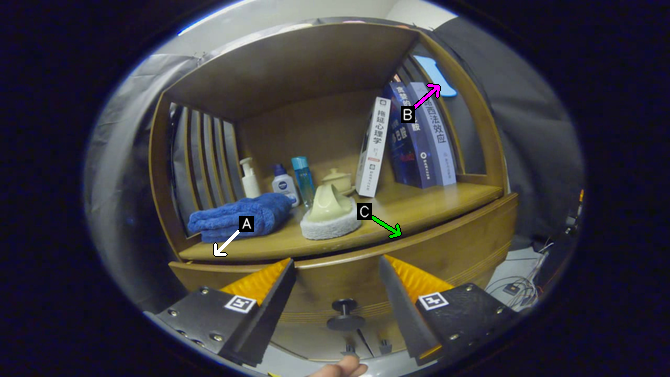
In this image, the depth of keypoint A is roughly 18.3 centimeters.
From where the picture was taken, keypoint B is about 49.3 centimeters away.
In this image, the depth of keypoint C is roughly 17.0 centimeters.
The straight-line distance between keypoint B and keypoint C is 76.6 centimeters.
